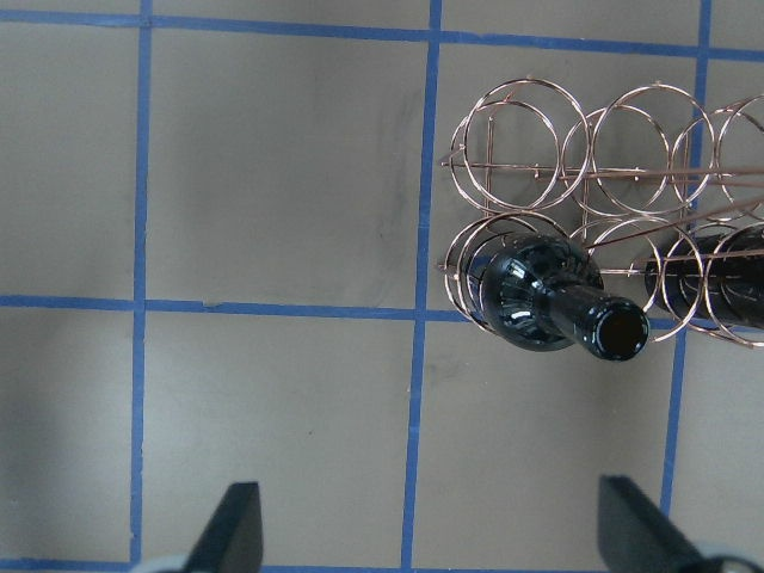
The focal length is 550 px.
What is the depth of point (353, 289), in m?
0.486
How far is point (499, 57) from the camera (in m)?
0.472
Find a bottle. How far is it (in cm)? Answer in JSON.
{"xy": [537, 291], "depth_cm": 30.6}
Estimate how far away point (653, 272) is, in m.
0.474
